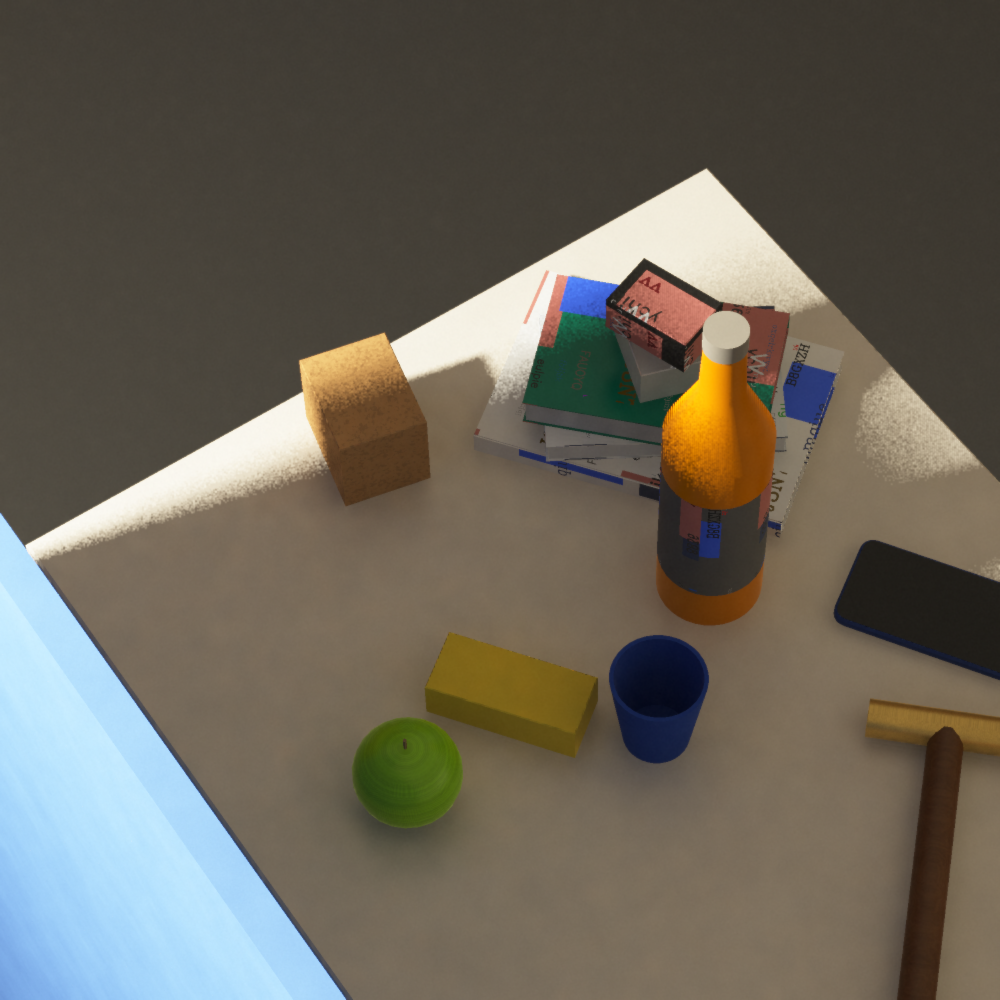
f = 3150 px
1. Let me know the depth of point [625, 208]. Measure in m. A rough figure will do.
3.3 m from the camera.
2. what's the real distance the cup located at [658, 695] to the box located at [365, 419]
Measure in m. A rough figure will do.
0.3 m or so.
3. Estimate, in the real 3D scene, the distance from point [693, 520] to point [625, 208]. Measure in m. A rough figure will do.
Roughly 1.2 m in a straight line.
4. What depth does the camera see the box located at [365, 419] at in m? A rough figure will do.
2.2 m or so.
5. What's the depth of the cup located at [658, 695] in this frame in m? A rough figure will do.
The camera is 2.2 m from the cup located at [658, 695].
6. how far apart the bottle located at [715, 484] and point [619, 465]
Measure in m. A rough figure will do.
It comes to 0.2 m.
